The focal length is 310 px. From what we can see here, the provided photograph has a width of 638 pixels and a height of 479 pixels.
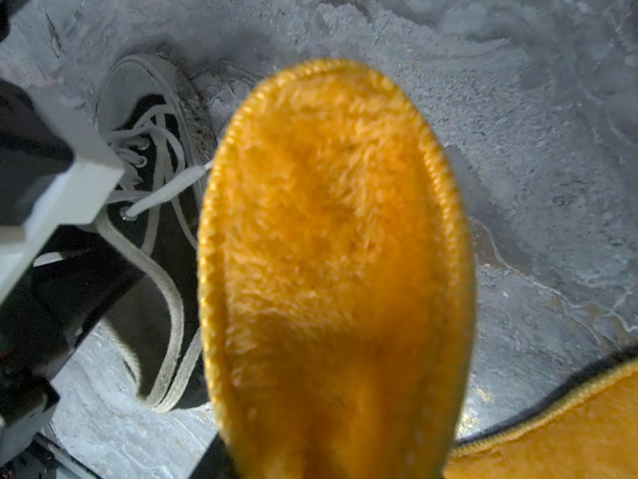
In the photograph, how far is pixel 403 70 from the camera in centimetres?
18.9

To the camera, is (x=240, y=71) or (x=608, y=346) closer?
(x=608, y=346)

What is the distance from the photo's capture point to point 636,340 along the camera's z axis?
0.154 m

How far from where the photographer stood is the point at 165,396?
173 millimetres

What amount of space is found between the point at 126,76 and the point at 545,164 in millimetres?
280

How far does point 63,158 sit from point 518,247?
8.04 inches

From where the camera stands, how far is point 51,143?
91 mm

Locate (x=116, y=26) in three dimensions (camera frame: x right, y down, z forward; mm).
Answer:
(-184, -180, 276)

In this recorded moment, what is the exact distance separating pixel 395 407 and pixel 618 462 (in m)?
0.169

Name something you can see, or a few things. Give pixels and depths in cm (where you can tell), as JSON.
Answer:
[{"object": "fluffy orange insole", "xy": [334, 252]}, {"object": "shoe", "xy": [157, 157], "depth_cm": 20.1}]

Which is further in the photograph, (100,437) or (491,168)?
(100,437)

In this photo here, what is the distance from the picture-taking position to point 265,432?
7.4 cm

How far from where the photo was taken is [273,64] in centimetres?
22.0

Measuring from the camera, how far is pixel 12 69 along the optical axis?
33.8 centimetres

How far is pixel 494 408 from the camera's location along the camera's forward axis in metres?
0.178

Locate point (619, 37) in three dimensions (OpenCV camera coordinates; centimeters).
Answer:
(14.9, -9.3, 15.2)

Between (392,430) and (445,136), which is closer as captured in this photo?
(392,430)

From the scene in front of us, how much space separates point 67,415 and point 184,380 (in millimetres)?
274
